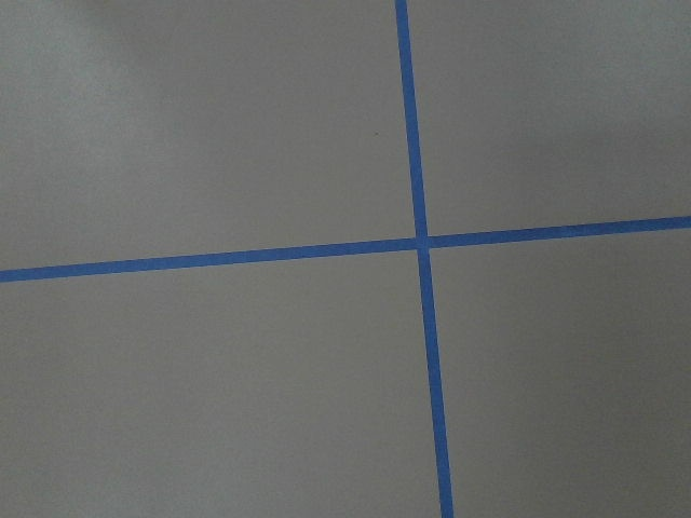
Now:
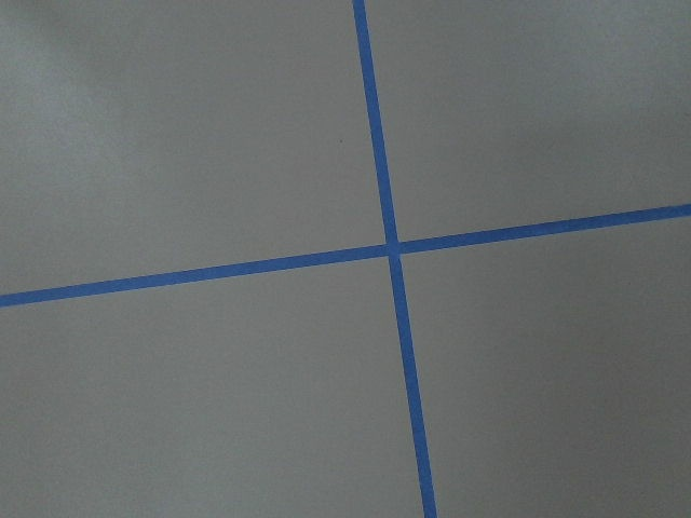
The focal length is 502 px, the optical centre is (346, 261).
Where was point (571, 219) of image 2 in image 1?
[600, 223]
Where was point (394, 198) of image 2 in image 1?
[426, 192]
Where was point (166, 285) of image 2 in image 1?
[196, 266]
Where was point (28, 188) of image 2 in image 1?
[63, 163]
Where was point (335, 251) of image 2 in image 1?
[364, 242]
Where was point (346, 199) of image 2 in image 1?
[377, 191]
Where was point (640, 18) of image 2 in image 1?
[677, 29]
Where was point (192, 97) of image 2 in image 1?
[231, 82]
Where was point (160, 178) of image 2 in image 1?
[195, 161]
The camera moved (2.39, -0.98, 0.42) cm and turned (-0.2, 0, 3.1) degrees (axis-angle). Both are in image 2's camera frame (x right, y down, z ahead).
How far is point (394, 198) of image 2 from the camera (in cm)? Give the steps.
In image 1: (426, 192)
Lens distortion: small
With the camera's turn undone = (426, 192) rotated by (0.2, 0, -3.1) degrees = (422, 186)
Disparity in x = 422 − 394 = 28 px
Pixels from centre = 422 − 346 = 76 px
Depth = (focal length × move right − pixels from centre × move ahead) / disparity = (502 × 2.39 − 76 × 0.42) / 28 = (1199.78 − 31.92) / 28 = 1167.86 / 28 = 41.7 cm
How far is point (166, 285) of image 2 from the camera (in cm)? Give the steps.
In image 1: (196, 266)
Lens distortion: small
With the camera's turn undone = (196, 266) rotated by (0.2, 0, -3.1) degrees = (196, 272)
Disparity in x = 196 − 166 = 30 px
Pixels from centre = 196 − 346 = -150 px
Depth = (focal length × move right − pixels from centre × move ahead) / disparity = (502 × 2.39 − (-150) × 0.42) / 30 = (1199.78 − (-63)) / 30 = 1262.78 / 30 = 42.1 cm
